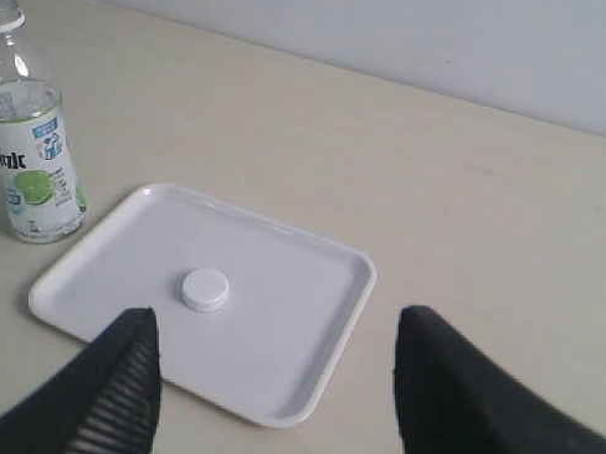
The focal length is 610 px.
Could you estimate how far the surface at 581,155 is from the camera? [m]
The surface at 581,155 is at a depth of 0.752 metres.
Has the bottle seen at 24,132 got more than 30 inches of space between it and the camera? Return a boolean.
False
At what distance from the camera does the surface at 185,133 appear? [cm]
The z-distance from the camera to the surface at 185,133 is 72.9 centimetres.
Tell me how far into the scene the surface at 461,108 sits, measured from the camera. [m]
The surface at 461,108 sits 0.819 metres from the camera.
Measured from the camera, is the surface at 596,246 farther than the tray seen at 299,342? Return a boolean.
True
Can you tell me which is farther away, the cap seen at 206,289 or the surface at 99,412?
As for the cap seen at 206,289 and the surface at 99,412, the farther away is the cap seen at 206,289.
